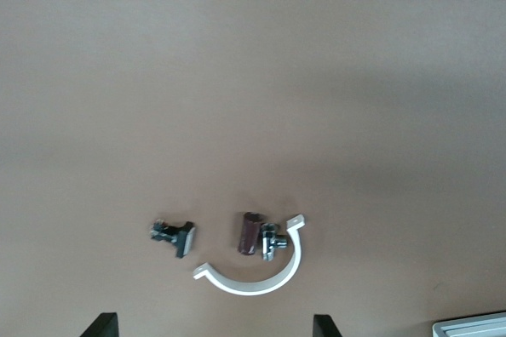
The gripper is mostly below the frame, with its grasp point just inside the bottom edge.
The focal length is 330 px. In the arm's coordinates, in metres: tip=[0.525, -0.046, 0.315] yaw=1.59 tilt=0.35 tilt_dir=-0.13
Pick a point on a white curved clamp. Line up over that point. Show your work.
White curved clamp: at (268, 285)
Going straight down, the gripper lands at: (240, 154)
Gap right in the picture ≈ 0.044 m
Gap up in the picture ≈ -0.220 m
Picture right, in the arm's axes = (cos(yaw), sin(yaw)) = (cos(1.59), sin(1.59)) = (-0.019, 1.000)
Picture up, in the arm's axes = (-sin(yaw), cos(yaw)) = (-1.000, -0.019)
Move = gap right × picture right + gap up × picture up = 0.044 × (-0.019, 1.000) + (-0.220) × (-1.000, -0.019) = (0.219, 0.048) m
Target = tip + move = (0.525, -0.046) + (0.219, 0.048) = (0.744, 0.002) m
Length of the move = √(0.219² + 0.048²) = 0.224 m
Already lined up (within 0.02 m)? 0.224 ≥ 0.02, so no
